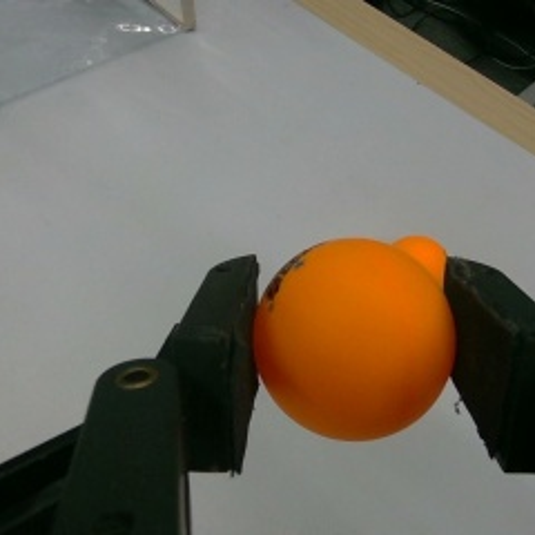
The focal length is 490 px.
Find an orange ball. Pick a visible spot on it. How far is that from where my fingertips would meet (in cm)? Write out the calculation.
Where the fingertips would meet: at (349, 294), depth ≈ 11.2 cm
Orange ball: at (353, 326), depth ≈ 7.7 cm
Ahead = object depth − fingertip depth = 7.7 − 11.2 = -3.5 cm
Right of the fingertips ≈ -0.2 cm
Down from the fingertips ≈ 0.3 cm
Distance = √(ahead² + right² + down²) = √((-3.5)² + (-0.2)² + 0.3²) = 3.5 cm
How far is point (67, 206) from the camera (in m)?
0.281
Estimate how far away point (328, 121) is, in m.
0.361
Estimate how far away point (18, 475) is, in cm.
6.1
